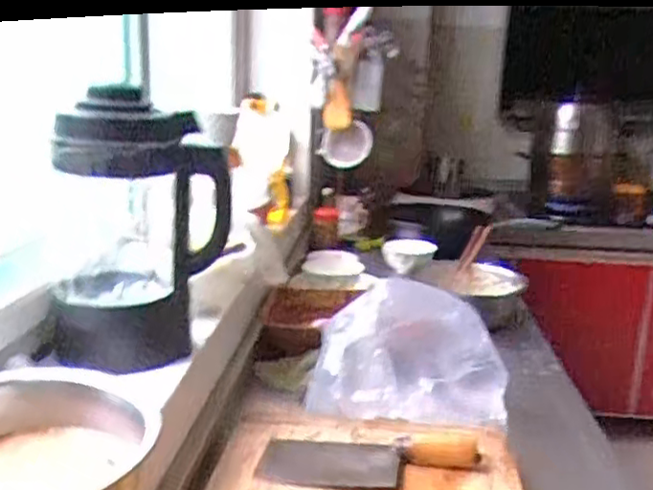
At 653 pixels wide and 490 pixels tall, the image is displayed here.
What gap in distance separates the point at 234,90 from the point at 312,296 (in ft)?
2.188

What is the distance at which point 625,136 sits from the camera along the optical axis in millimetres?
2449

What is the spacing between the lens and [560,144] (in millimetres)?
2251

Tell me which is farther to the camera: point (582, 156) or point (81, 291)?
point (582, 156)

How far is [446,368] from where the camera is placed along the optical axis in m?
0.818

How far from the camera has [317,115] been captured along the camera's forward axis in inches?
64.00

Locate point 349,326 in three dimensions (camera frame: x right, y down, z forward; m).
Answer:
(0.028, 0.102, 0.817)

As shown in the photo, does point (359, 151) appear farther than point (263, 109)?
Yes

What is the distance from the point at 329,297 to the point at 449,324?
0.446 metres

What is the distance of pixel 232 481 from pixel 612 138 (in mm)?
2154

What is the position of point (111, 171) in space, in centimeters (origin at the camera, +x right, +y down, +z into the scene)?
(-21.8, -7.4, 66.3)

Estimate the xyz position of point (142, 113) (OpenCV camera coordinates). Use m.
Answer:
(-0.191, -0.136, 0.675)

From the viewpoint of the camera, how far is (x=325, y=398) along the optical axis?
2.691 ft

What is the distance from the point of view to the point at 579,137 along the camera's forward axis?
226.2 cm

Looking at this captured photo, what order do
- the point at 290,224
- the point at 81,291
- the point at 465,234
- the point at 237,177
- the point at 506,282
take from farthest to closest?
the point at 465,234 → the point at 290,224 → the point at 506,282 → the point at 237,177 → the point at 81,291

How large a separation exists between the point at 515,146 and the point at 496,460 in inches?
70.93

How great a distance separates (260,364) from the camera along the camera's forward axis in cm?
98.9

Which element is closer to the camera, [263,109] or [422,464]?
[422,464]

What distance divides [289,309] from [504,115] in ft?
4.116

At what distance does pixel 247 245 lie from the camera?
37.62 inches

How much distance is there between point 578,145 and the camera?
2317 mm

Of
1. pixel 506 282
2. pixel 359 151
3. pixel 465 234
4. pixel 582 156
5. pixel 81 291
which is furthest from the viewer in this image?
pixel 582 156

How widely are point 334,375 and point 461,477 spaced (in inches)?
7.62
